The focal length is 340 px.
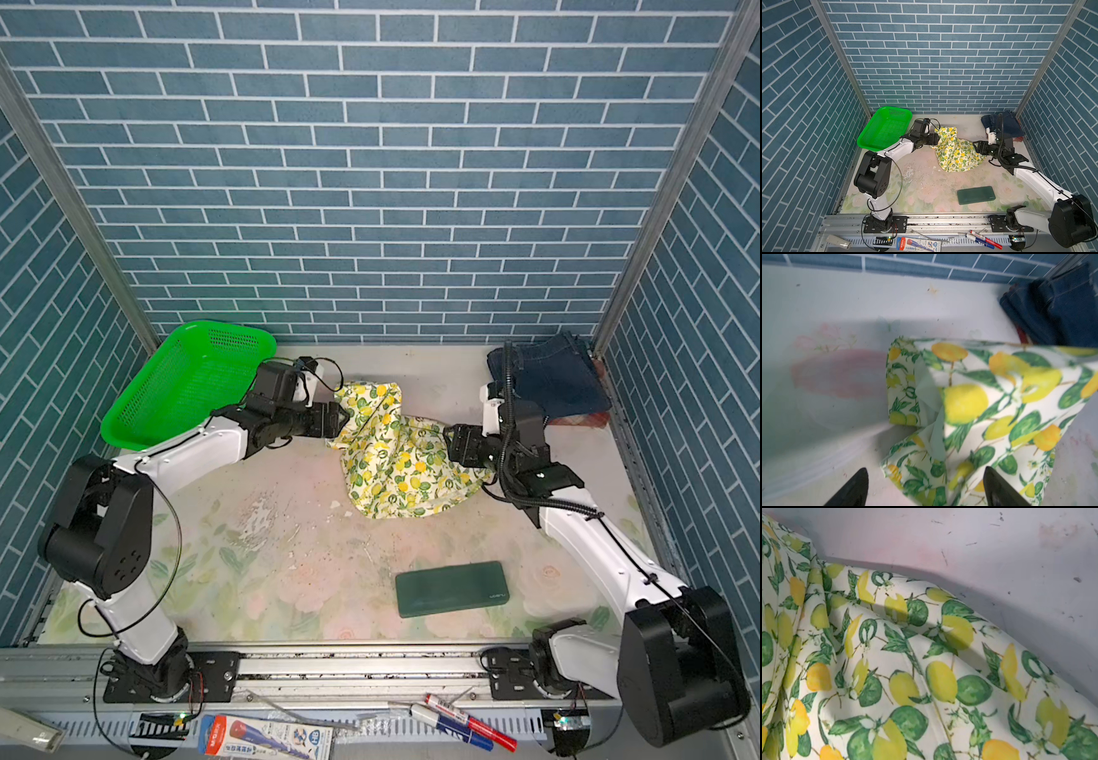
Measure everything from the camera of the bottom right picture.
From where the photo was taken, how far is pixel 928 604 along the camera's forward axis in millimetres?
278

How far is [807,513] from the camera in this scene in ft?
1.197

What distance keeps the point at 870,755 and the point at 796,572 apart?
142mm

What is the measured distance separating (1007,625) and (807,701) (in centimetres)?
15.8

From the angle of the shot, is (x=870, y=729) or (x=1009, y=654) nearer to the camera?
(x=870, y=729)

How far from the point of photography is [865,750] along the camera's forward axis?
0.226 meters

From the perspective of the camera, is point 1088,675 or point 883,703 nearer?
point 883,703

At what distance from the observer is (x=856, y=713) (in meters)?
0.235

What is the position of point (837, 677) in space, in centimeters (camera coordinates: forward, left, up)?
(25.1, 6.9, -3.0)

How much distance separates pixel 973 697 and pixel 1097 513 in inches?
6.76

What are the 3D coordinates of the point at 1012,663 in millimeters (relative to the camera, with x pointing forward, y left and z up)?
(251, -52, -17)

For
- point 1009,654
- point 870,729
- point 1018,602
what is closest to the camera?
point 870,729

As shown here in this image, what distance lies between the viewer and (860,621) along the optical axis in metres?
0.270

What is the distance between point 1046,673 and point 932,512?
0.168 m

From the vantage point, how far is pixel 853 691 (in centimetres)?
24.3

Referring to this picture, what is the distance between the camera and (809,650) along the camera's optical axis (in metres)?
0.255

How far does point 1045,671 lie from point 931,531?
0.151 m

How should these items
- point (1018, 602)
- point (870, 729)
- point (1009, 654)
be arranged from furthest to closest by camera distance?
1. point (1018, 602)
2. point (1009, 654)
3. point (870, 729)

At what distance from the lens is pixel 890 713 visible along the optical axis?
235 millimetres

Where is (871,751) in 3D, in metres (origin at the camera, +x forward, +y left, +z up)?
(0.227, 0.039, -0.070)

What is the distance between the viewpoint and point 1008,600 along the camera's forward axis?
286 mm

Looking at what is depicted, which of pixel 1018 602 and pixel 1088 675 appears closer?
pixel 1088 675

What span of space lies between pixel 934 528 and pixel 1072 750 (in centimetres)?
19.4
